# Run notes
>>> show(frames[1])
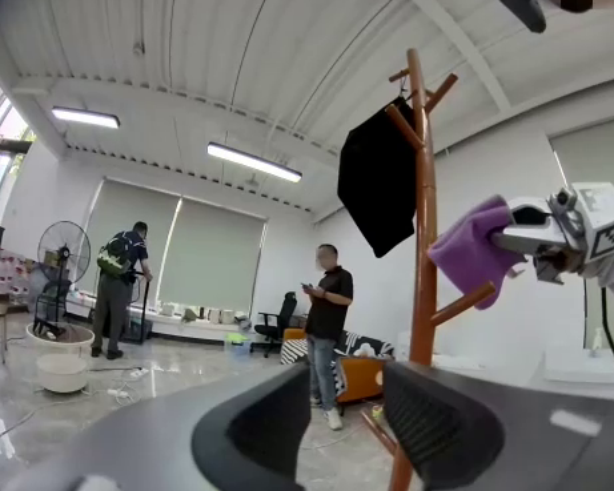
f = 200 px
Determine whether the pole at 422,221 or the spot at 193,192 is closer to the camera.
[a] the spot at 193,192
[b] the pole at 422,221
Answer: b
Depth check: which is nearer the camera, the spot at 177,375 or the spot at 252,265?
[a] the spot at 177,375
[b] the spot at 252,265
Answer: a
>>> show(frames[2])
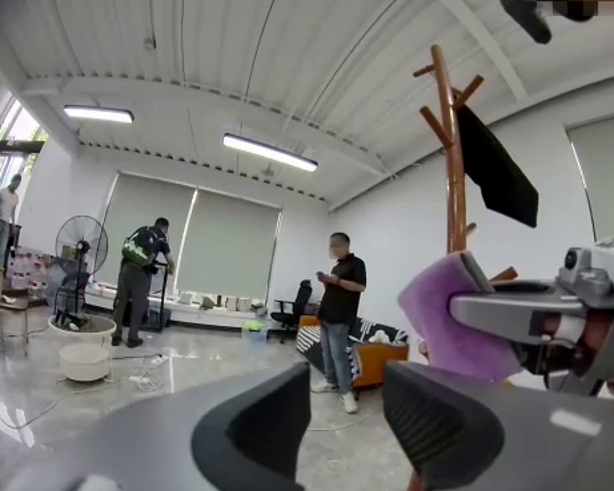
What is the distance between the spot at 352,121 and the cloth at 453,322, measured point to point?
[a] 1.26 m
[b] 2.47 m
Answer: b
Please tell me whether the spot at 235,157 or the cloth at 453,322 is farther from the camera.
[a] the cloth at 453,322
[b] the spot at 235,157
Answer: b
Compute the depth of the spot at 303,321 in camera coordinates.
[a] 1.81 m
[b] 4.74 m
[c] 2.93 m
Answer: c
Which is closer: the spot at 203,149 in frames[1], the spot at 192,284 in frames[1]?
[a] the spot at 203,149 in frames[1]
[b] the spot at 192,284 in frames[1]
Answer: a
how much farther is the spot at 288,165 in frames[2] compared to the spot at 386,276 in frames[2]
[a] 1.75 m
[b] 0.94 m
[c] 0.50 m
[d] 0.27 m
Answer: b
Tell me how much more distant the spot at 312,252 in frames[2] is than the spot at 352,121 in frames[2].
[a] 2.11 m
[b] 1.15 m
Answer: a
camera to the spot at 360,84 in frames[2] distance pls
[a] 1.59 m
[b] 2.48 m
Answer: a
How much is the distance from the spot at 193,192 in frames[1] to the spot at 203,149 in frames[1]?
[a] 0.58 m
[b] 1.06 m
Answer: b
